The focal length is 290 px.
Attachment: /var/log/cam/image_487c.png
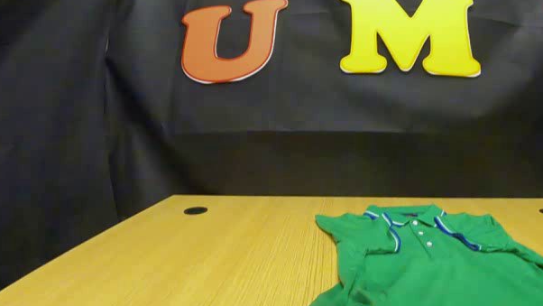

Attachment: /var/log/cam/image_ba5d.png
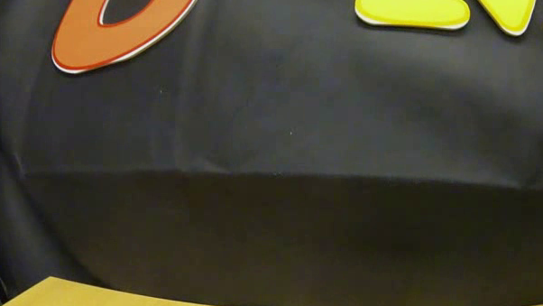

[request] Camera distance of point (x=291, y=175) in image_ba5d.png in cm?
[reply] About 25.1 centimeters
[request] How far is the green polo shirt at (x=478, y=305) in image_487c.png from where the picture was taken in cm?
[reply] About 15.2 centimeters
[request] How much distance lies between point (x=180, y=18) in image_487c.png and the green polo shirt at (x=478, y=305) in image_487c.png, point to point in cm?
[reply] About 95.5 centimeters
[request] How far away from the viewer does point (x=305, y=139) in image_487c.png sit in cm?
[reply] About 65.2 centimeters
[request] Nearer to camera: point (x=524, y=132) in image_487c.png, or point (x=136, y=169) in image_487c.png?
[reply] Point (x=524, y=132) in image_487c.png
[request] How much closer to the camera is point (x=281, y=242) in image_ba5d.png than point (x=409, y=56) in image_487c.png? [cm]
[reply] 34.8 centimeters
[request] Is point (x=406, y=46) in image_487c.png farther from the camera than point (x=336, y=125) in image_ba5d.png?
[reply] Yes
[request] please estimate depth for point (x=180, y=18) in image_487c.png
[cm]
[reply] About 75.1 centimeters
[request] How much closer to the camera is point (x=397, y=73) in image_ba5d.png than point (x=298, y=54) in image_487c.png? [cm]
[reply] 45.2 centimeters
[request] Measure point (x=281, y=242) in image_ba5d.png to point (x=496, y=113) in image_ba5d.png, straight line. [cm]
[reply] About 24.2 centimeters
